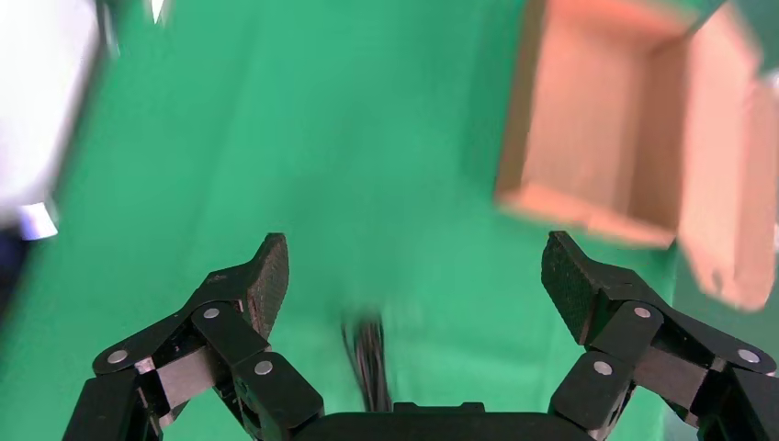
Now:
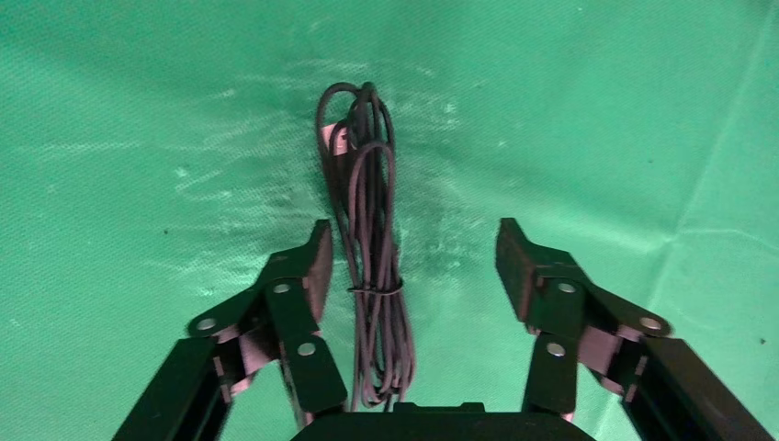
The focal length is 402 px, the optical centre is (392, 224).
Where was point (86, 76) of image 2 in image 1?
hidden
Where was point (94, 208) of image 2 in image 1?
hidden
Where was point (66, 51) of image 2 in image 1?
hidden
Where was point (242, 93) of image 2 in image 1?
[323, 306]
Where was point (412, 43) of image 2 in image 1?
[398, 276]
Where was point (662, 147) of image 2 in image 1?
[528, 308]
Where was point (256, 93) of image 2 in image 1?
[329, 306]
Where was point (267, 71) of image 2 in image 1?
[334, 296]
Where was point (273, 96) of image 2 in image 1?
[336, 307]
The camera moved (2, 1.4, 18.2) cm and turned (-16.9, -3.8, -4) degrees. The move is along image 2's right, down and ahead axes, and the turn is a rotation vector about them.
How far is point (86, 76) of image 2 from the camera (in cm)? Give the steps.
In image 1: hidden, so can't triangulate
Estimated depth ≈ 13.5 cm
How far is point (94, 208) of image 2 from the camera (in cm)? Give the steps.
In image 1: hidden, so can't triangulate
Estimated depth ≈ 14.4 cm
